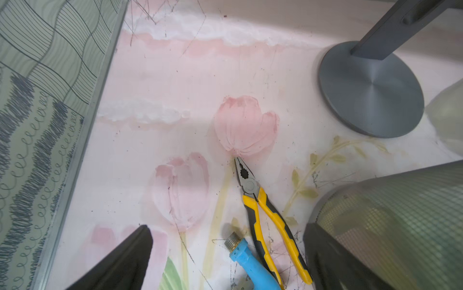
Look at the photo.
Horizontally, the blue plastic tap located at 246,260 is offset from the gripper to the right.
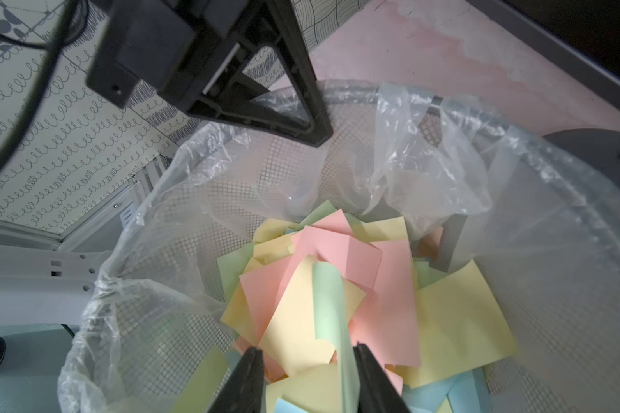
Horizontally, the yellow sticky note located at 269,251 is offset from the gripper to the left.
